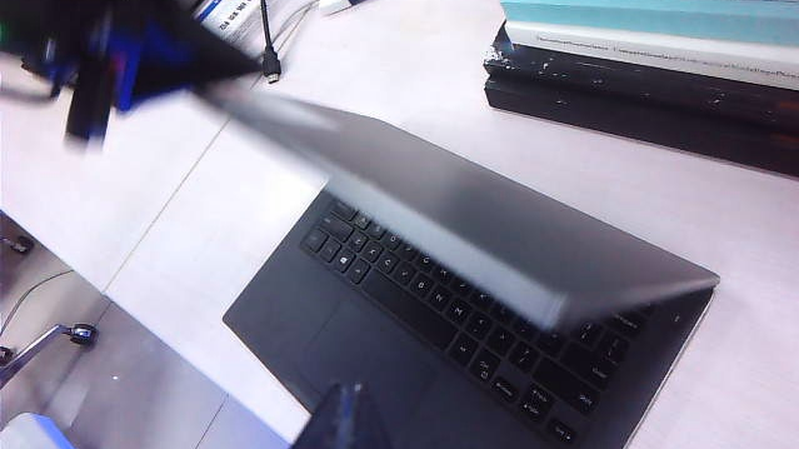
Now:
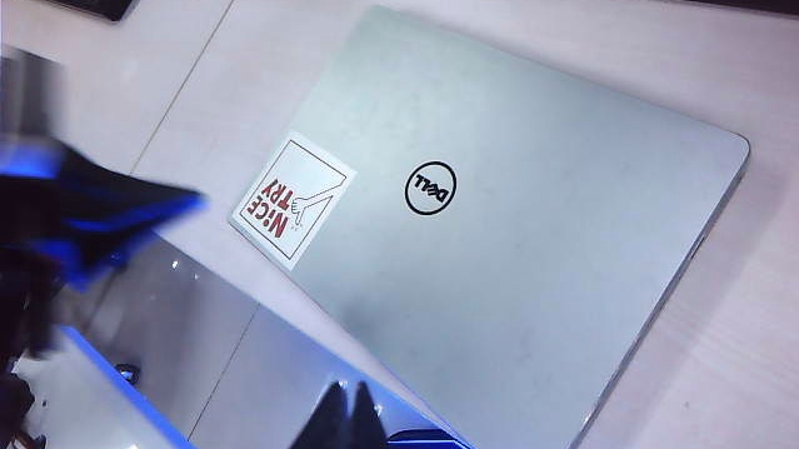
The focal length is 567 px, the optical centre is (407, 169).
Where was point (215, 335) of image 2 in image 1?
[180, 425]
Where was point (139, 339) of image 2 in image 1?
[99, 425]
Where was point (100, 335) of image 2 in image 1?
[58, 419]
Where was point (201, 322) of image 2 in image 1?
[166, 409]
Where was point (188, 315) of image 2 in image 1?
[153, 402]
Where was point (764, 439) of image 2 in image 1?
out of view
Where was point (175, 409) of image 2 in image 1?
out of view
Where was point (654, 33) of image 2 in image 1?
[627, 170]
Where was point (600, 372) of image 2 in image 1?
out of view
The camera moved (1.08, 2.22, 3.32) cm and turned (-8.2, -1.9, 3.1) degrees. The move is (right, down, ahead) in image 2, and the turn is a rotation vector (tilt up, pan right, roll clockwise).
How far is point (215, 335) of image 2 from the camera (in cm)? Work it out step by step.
Same point in image 1: (180, 425)
Lens distortion: small
With the camera's turn undone = (180, 425) rotated by (8.2, 1.9, -3.1) degrees = (224, 341)
Parallax in x = 224 - 215 = 9 px, too small to triangulate
Estimated depth: about 151.2 cm
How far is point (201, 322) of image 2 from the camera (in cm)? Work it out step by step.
Same point in image 1: (166, 409)
Lens distortion: small
With the camera's turn undone = (166, 409) rotated by (8.2, 1.9, -3.1) degrees = (209, 327)
Parallax in x = 209 - 201 = 8 px, too small to triangulate
Estimated depth: about 155.6 cm
